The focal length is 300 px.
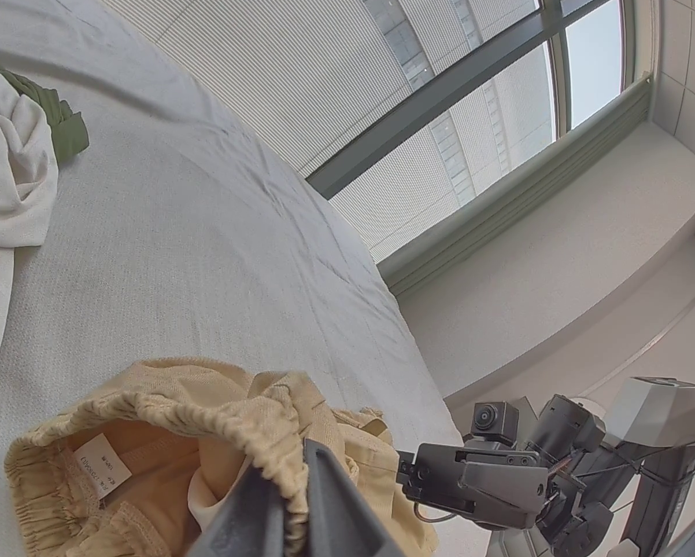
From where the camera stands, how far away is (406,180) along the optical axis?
1.61m

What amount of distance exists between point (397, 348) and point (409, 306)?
4.415 feet

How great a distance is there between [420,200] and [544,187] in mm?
960

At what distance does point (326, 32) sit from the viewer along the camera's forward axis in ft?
3.29

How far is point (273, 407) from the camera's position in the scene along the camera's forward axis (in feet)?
0.24

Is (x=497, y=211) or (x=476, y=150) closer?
(x=476, y=150)

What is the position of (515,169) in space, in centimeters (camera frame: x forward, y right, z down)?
(176.3, 107.8, -67.6)

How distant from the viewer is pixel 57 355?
0.12 meters

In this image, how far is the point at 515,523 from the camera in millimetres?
144

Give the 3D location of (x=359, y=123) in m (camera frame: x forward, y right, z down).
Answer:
(1.384, 0.077, -0.751)

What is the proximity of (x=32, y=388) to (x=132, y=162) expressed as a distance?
0.915 feet

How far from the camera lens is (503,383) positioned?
2222mm

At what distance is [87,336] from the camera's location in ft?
0.47

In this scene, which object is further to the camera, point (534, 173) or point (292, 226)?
point (534, 173)

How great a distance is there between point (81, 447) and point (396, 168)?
1.62 metres

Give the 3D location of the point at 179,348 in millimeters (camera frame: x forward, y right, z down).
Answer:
(211, -133, 56)

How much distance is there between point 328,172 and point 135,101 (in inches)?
45.76

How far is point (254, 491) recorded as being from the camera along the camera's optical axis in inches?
2.22

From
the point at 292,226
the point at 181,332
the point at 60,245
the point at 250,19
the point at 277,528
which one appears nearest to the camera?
the point at 277,528

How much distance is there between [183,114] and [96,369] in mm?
533

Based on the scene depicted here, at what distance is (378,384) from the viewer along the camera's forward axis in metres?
0.55

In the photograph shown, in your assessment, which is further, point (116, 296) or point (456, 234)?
point (456, 234)

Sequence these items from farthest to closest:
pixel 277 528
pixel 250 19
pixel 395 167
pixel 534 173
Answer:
pixel 534 173, pixel 395 167, pixel 250 19, pixel 277 528
